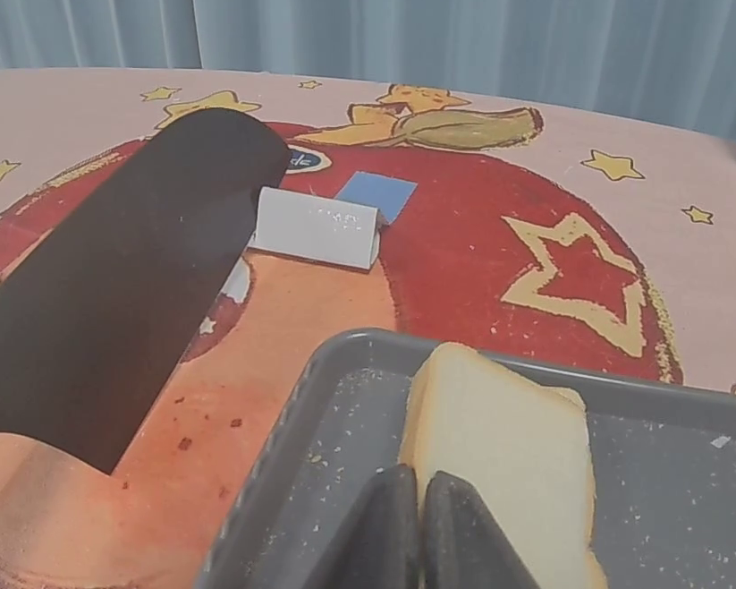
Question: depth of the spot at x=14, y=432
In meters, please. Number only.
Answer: 0.105

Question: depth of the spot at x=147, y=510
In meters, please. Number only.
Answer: 0.127

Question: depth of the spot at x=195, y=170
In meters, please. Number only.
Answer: 0.161

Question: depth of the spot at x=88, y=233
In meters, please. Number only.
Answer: 0.124

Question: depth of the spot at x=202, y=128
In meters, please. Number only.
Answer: 0.164

